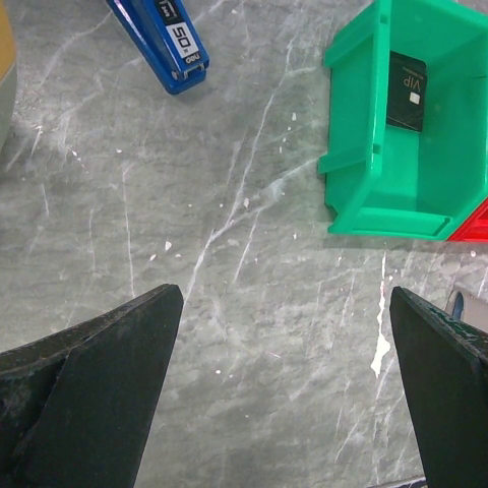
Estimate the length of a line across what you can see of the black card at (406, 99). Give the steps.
True size ≈ 6.6 cm
Endpoints: (404, 129), (409, 56)
Apparent size = √((409 − 404)² + (129 − 56)²) = 73 px
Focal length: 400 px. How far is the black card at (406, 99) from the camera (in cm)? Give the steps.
Distance from the camera = focal length × true size ÷ apparent size = 400 × 6.6 ÷ 73 = 36.2 cm
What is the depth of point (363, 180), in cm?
27.3
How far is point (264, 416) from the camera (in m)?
0.319
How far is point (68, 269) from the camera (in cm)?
25.7
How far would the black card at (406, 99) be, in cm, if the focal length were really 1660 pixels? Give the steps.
Distance from the camera = focal length × true size ÷ apparent size = 1660 × 6.6 ÷ 73 = 150.1 cm
